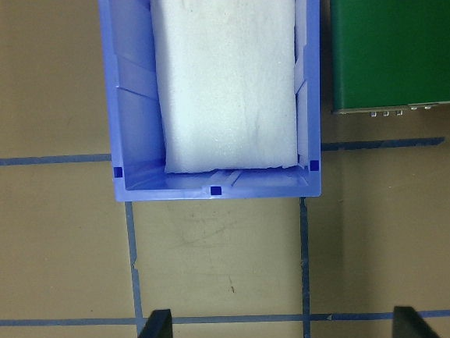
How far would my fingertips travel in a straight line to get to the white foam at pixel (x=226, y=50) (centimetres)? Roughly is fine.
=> Approximately 35 centimetres.
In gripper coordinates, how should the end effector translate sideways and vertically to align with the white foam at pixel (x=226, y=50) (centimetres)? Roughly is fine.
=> Left 4 centimetres / up 19 centimetres.
